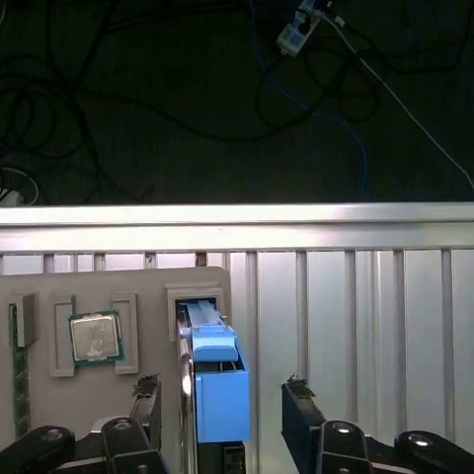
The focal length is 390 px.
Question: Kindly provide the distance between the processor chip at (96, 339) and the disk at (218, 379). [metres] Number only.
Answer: 0.157

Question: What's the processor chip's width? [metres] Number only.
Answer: 0.035

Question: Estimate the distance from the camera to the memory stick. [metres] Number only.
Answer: 0.279

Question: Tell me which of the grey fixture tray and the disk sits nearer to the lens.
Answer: disk

